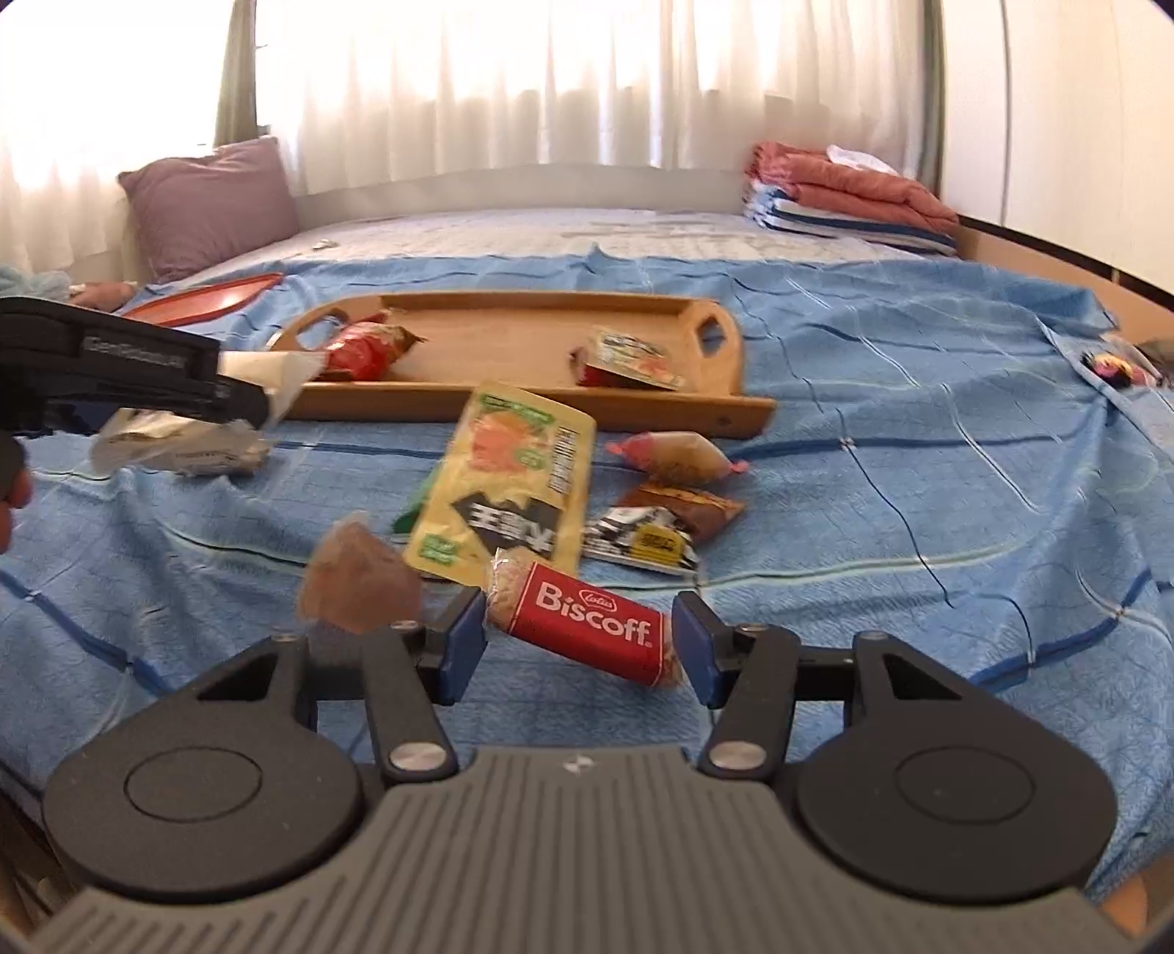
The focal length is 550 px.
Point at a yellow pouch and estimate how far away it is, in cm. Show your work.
Pixel: (515, 468)
Endpoints: (439, 469), (583, 519)
Size in the image = sqrt((583 - 439)^2 + (519 - 469)^2) = 152 px
Actual size: about 6.5 cm
Distance = focal length * actual size / size in the image = 550 * 6.5 / 152 = 23.5 cm
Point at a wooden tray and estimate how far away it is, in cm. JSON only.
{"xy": [519, 339], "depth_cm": 44.7}
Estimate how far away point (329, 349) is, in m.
0.347
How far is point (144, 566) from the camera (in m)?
0.194
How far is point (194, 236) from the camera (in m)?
1.155
